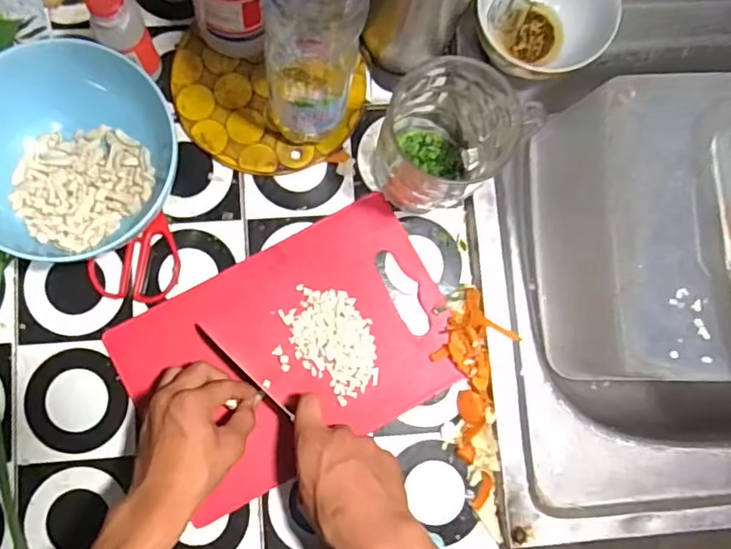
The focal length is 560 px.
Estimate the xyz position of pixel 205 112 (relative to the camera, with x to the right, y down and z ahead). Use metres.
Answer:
(-0.143, -0.144, 0.489)

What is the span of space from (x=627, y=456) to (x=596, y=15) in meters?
0.37

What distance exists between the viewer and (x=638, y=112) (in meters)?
0.49

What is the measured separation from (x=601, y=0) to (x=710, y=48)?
0.467 ft

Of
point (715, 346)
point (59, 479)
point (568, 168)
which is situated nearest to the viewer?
point (59, 479)

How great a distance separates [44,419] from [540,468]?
419 mm

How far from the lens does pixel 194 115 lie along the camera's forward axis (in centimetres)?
48.7

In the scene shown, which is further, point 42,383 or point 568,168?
point 568,168

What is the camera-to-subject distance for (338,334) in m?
0.47

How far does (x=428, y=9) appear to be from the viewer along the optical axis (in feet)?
1.47

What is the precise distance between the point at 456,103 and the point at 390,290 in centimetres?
17.0

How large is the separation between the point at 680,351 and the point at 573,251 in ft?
0.40

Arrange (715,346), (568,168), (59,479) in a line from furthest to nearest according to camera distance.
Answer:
(568,168), (715,346), (59,479)

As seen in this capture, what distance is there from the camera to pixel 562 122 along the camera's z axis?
1.824 ft

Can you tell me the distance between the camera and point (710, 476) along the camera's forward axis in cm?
49.9

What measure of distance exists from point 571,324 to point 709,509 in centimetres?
18.3

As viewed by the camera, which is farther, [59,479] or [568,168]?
[568,168]

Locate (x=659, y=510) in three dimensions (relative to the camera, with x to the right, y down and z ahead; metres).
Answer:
(0.243, 0.197, 0.490)

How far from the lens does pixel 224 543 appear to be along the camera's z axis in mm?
450

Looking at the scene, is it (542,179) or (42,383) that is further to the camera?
(542,179)

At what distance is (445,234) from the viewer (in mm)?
511

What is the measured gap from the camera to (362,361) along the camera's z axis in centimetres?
47.7

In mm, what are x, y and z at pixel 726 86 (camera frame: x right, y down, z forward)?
(298, -156, 498)
